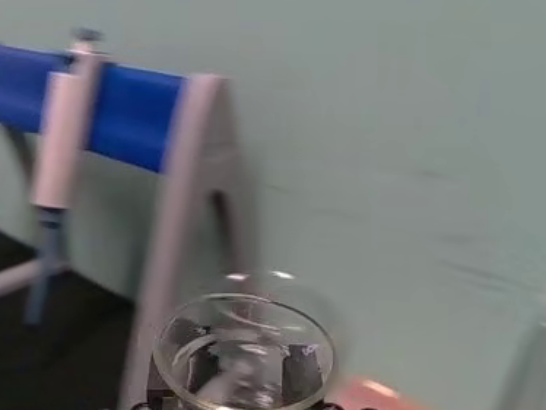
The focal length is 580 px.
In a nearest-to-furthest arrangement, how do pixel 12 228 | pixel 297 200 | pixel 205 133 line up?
pixel 205 133 → pixel 297 200 → pixel 12 228

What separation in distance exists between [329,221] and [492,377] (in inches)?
6.10

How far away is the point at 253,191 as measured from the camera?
1.610 ft

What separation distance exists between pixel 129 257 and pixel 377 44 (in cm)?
35.1

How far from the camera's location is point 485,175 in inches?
15.03

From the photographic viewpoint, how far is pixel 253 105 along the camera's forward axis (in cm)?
46.9

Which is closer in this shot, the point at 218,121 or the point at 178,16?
the point at 218,121

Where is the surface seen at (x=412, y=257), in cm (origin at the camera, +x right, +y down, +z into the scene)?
(9.8, 3.7, 42.4)

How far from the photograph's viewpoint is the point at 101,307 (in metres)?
0.603

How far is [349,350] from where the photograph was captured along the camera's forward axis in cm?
47.5

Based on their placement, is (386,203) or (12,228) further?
(12,228)

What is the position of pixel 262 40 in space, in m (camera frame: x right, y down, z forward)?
(-0.009, -0.129, 0.449)

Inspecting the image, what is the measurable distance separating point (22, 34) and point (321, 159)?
15.86 inches

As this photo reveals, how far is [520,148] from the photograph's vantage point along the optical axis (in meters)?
0.366

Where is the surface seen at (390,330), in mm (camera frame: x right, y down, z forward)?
(87, 94, 448)

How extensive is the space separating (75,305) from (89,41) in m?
0.306

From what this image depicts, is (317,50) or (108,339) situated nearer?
(317,50)

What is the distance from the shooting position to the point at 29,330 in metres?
0.544

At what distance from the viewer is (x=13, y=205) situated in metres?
0.722

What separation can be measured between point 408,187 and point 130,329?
31.7 cm

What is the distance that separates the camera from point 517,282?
1.273 feet

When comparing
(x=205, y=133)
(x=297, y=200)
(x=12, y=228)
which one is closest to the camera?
(x=205, y=133)

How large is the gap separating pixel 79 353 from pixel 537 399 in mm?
373
